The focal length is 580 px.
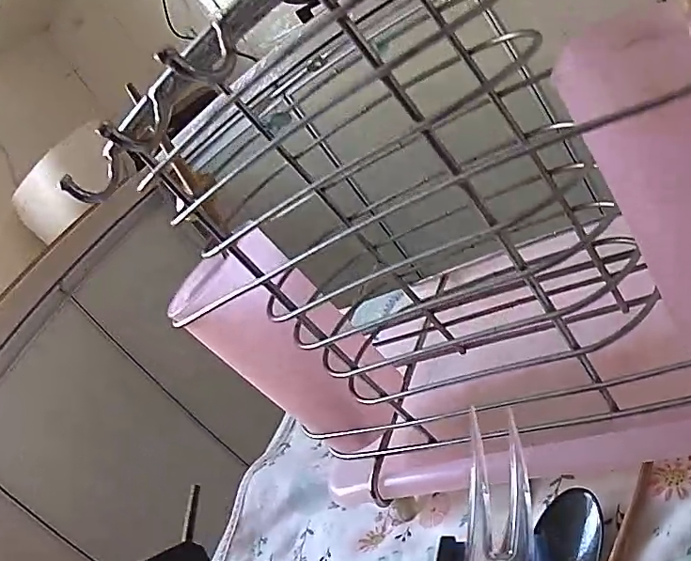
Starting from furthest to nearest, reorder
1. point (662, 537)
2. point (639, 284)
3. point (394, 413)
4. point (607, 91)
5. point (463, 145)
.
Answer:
point (463, 145), point (394, 413), point (639, 284), point (662, 537), point (607, 91)

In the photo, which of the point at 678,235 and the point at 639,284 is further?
the point at 639,284

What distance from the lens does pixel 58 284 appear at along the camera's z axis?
0.997 meters

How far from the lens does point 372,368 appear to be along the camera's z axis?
0.966 ft

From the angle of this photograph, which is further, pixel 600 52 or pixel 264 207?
pixel 264 207

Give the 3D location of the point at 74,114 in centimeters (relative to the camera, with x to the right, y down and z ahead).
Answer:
(-96.2, -60.7, 181.3)

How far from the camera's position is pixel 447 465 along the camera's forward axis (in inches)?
10.36

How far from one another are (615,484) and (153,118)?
0.236m

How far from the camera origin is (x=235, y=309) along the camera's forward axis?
0.872 ft

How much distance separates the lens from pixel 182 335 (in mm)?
1177

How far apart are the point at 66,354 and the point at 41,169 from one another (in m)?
0.624

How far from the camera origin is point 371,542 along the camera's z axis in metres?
0.308

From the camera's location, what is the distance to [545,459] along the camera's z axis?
22.8cm

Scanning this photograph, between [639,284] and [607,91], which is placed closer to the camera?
[607,91]

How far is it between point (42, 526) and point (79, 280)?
446 millimetres

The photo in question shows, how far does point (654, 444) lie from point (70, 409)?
96.3 centimetres

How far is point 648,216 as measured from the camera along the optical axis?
15.3cm

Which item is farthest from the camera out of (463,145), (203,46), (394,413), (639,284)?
(463,145)

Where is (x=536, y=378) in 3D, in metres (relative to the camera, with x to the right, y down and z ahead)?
(0.085, 0.043, 0.246)

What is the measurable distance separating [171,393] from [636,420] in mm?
1027

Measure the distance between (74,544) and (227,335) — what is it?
784 mm

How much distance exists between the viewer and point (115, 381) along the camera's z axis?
40.03 inches

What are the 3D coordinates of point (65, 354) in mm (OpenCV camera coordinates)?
(-513, 104, 958)
